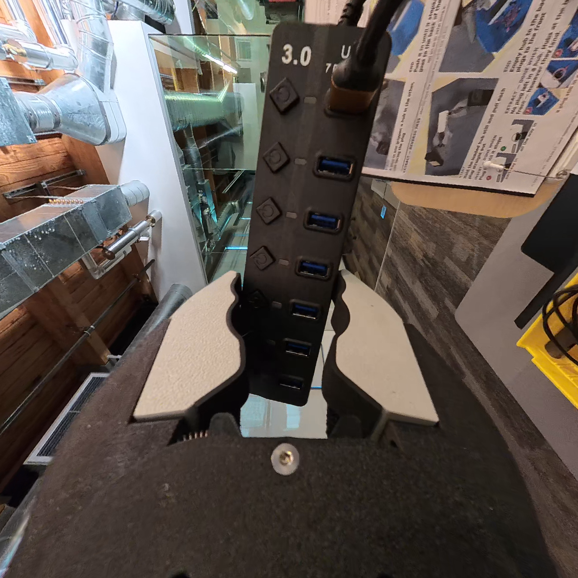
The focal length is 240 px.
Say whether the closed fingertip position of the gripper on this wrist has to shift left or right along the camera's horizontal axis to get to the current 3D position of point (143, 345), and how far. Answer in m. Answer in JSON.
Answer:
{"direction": "left", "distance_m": 0.047}

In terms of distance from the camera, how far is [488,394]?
59.52 inches

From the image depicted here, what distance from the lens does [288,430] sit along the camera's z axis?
2646 millimetres

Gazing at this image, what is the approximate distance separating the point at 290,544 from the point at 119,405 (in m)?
0.051

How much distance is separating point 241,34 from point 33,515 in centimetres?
579.2

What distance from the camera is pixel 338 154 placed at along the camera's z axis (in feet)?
0.324

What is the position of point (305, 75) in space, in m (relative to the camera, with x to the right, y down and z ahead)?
(0.006, -0.081, 0.093)

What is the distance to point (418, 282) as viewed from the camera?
2336mm

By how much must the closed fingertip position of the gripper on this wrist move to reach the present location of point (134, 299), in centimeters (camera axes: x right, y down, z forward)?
(-219.4, 15.2, 330.6)

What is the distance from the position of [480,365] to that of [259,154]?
2003 mm

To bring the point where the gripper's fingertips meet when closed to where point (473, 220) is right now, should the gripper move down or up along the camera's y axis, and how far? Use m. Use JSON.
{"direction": "up", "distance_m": 0.455}

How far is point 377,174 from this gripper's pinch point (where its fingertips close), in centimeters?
40.5

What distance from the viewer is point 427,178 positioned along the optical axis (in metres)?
0.420

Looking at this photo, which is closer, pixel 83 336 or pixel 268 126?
pixel 268 126

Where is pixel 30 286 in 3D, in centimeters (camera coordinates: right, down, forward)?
(-150.0, -1.7, 140.6)

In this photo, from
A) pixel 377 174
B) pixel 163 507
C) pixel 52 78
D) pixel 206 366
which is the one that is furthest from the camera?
pixel 52 78

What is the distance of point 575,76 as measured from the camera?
0.303 m

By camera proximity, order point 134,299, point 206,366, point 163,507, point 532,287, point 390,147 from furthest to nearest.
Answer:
point 134,299 > point 532,287 > point 390,147 > point 206,366 > point 163,507

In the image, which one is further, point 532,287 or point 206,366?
point 532,287

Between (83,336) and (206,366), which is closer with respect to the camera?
(206,366)

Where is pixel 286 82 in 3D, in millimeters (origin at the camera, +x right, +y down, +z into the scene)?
(-1, -80, 93)

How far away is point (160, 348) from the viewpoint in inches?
3.09

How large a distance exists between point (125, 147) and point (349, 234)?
3831 millimetres

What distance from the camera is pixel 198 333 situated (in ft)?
0.277

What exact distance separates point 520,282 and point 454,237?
1521 mm

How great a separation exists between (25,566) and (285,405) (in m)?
3.128

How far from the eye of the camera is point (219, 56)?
3921 millimetres
